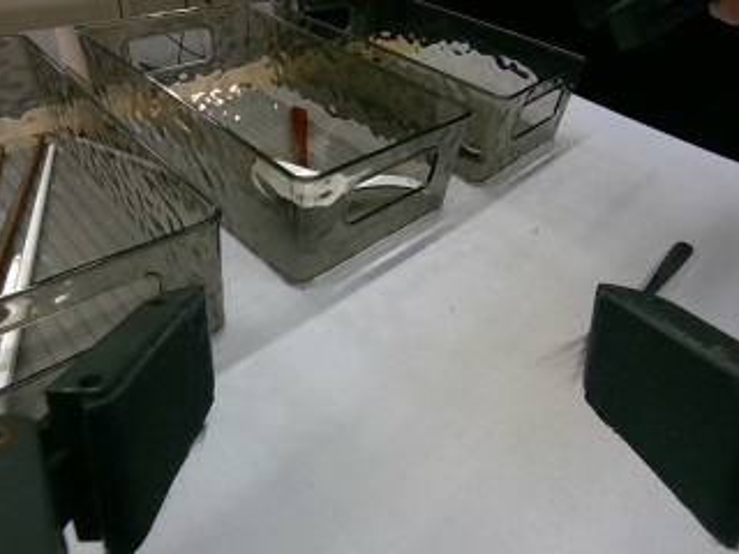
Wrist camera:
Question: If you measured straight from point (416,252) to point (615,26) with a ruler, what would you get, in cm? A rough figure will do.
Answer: 17 cm

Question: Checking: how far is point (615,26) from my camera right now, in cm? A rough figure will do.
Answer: 26 cm

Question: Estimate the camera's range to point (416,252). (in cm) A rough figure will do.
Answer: 34 cm

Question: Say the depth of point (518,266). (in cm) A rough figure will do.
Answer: 35 cm

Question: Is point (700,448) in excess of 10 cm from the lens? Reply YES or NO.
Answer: NO

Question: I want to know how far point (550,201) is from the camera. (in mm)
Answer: 414 mm

